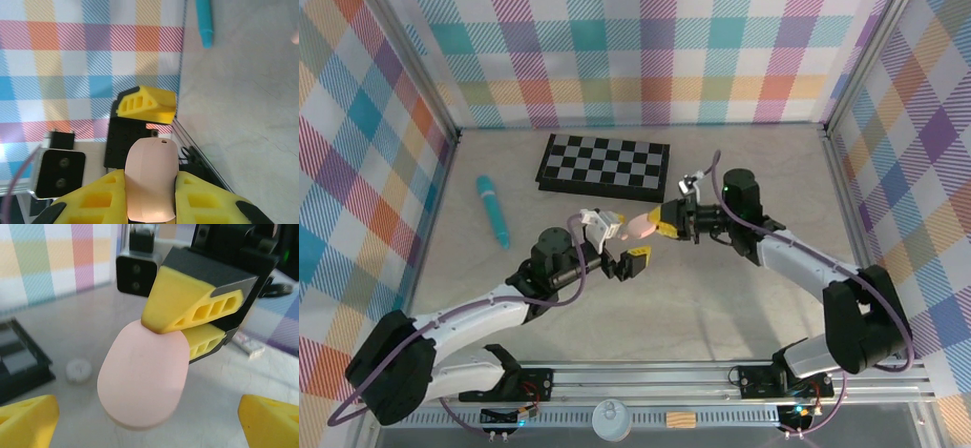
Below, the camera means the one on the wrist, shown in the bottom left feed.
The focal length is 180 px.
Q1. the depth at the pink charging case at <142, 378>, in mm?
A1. Depth: 83 mm.

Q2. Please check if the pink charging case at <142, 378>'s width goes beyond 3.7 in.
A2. No

